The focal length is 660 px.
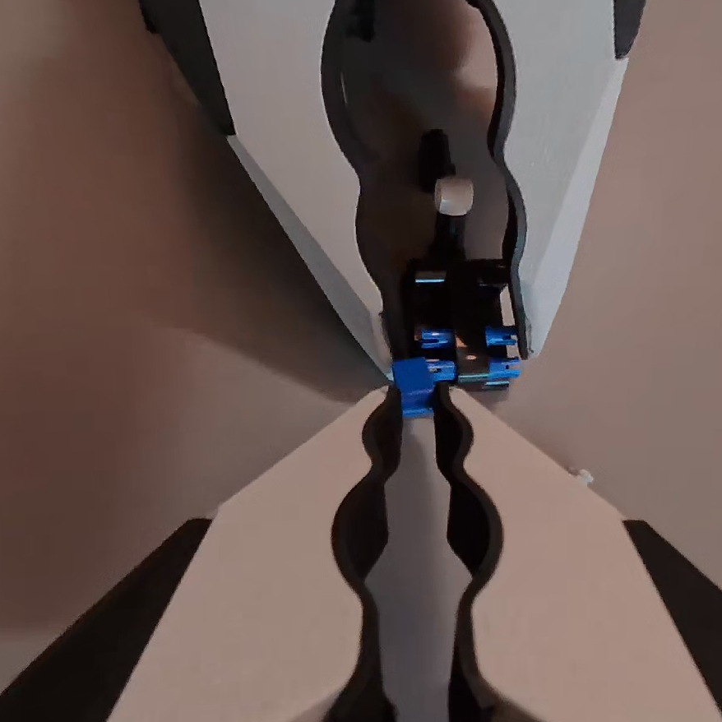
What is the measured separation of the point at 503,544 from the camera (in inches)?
3.38

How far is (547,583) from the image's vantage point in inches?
3.10

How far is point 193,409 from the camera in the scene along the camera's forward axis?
163 millimetres

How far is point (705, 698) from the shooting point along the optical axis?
0.204ft

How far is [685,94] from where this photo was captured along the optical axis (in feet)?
0.675

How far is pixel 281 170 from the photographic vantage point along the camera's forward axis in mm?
138

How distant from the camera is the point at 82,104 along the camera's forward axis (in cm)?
18.4

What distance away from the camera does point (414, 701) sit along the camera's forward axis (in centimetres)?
14.6

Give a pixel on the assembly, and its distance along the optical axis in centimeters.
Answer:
[455, 297], 16.3 centimeters

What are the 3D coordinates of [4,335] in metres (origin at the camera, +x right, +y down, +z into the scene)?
(-0.081, -0.004, 0.164)
